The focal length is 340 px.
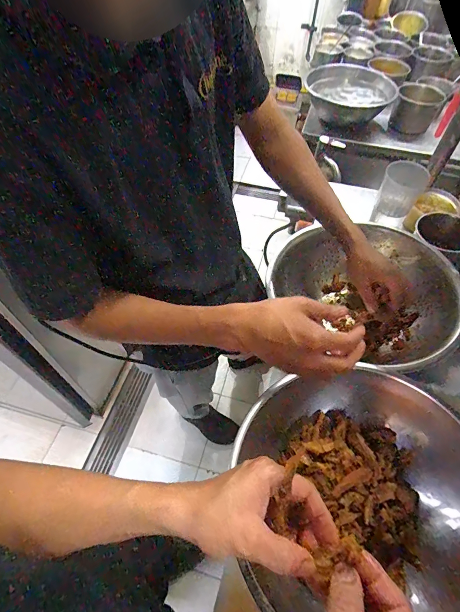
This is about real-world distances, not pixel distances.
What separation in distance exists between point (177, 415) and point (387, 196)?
1.104 meters

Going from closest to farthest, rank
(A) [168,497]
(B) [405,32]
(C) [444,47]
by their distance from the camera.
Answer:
(A) [168,497] → (C) [444,47] → (B) [405,32]

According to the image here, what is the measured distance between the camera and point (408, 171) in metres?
0.707

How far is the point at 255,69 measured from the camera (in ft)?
1.675

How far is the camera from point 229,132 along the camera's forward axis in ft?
1.608

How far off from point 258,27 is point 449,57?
130.1 cm

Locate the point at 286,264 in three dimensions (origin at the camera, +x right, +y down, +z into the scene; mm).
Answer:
(120, -88, 709)

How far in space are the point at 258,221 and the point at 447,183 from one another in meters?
1.272

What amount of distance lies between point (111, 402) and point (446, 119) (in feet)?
4.384

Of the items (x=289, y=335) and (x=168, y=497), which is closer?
(x=168, y=497)

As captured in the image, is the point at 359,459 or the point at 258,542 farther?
the point at 359,459

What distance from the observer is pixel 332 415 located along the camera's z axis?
49.8cm

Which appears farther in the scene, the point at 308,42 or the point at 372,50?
the point at 308,42

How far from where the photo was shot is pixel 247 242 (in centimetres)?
185.4

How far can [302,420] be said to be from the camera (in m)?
0.498

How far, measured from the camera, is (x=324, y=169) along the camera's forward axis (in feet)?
3.627

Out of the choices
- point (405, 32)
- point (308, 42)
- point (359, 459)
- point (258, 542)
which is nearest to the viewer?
point (258, 542)

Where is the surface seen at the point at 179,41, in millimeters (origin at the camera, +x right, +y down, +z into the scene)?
(-49, -259, 329)

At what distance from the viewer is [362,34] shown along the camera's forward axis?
1.357 metres

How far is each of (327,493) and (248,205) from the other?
1.955 m

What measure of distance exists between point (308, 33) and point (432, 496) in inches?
97.83

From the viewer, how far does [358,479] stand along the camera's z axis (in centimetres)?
42.5

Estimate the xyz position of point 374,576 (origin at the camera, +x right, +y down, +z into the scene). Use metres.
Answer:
(0.112, 0.211, 0.262)
